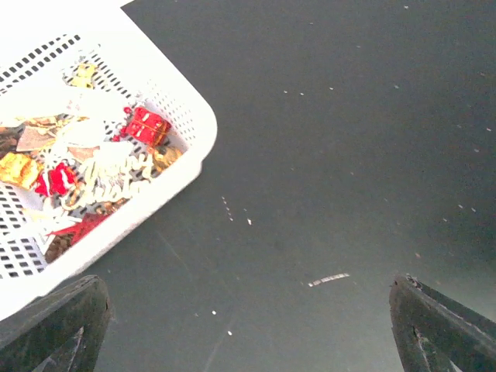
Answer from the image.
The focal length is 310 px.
tool tip to the red gift ornament at (147, 125) along axis (cm): 26.1
